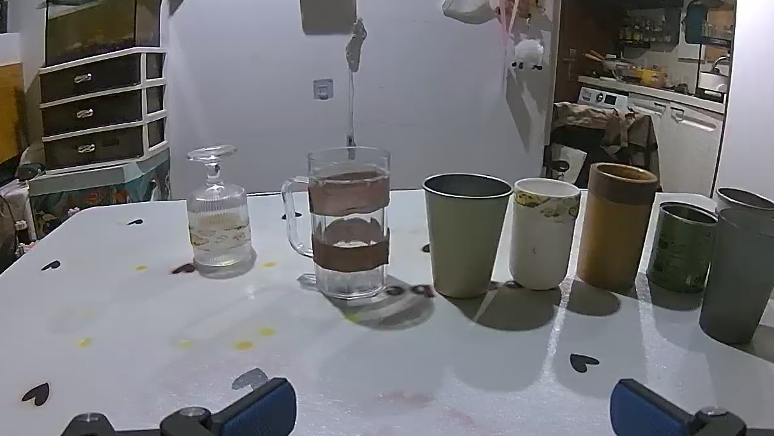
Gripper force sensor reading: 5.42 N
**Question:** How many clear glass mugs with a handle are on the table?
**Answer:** One mug

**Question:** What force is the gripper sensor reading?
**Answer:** 5.42 N

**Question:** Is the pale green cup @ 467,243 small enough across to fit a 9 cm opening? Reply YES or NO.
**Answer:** YES

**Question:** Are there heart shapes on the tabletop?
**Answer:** Yes, the tabletop has dark heart shapes on it.

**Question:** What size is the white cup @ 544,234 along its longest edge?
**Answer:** about 11.0 cm

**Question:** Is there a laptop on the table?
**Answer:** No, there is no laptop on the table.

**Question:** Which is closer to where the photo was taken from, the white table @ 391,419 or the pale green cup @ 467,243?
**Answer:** the white table

